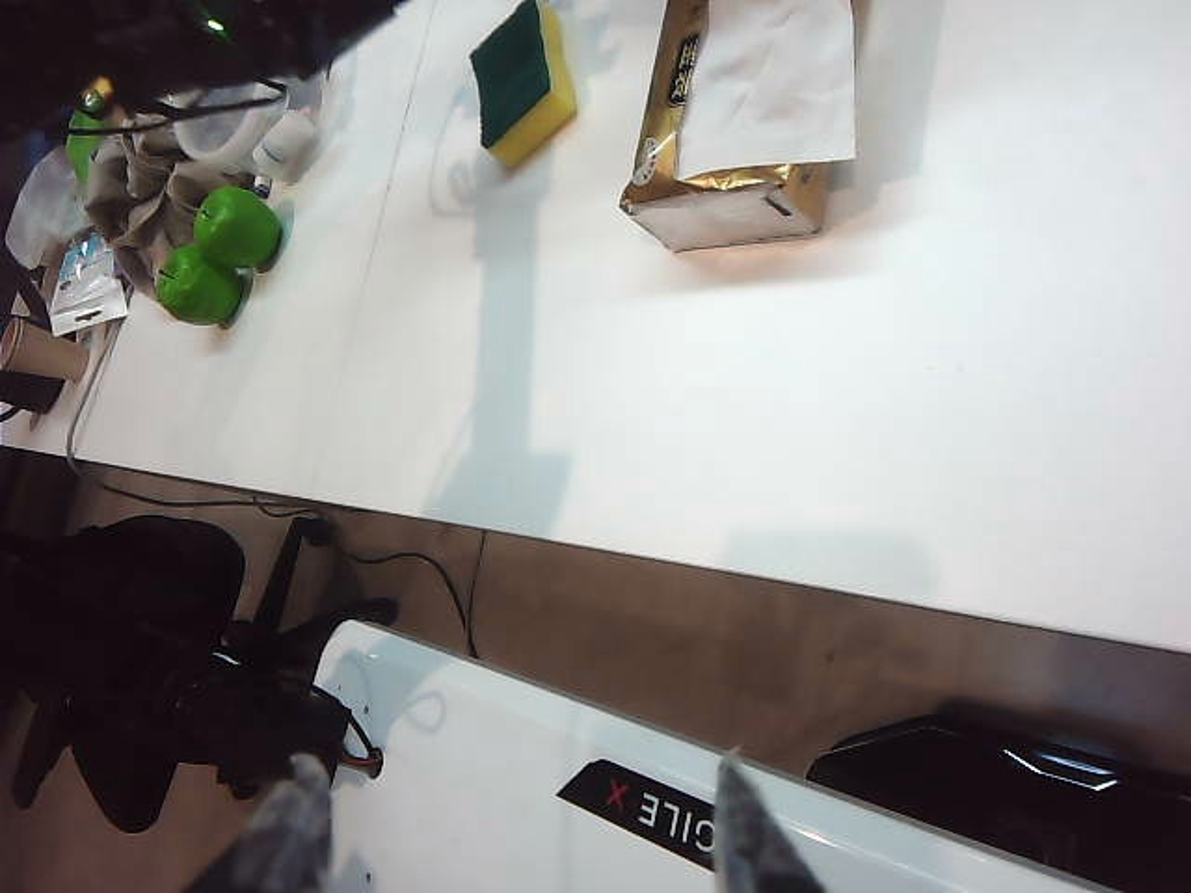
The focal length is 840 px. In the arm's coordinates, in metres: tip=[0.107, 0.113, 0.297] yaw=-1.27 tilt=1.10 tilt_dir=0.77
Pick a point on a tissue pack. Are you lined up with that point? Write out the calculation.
Tissue pack: pixel (737, 205)
Going straight down, the gripper lands at: (1130, 789)
Gap right in the picture: about -0.113 m
Gap up in the picture: about 0.266 m
Picture right, in the arm's axes = (cos(yaw), sin(yaw)) = (cos(-1.27), sin(-1.27)) = (0.296, -0.955)
Picture up, in the arm's axes = (-sin(yaw), cos(yaw)) = (0.955, 0.296)
Move = gap right * picture right + gap up * picture up = -0.113 * (0.296, -0.955) + 0.266 * (0.955, 0.296) = (0.221, 0.187) m
New position = tip + move = (0.107, 0.113) + (0.221, 0.187) = (0.328, 0.300) m
Distance to move = sqrt(0.221^2 + 0.187^2) = 0.289 m
Lined up (within 0.02 m)? 0.289 >= 0.02, so no
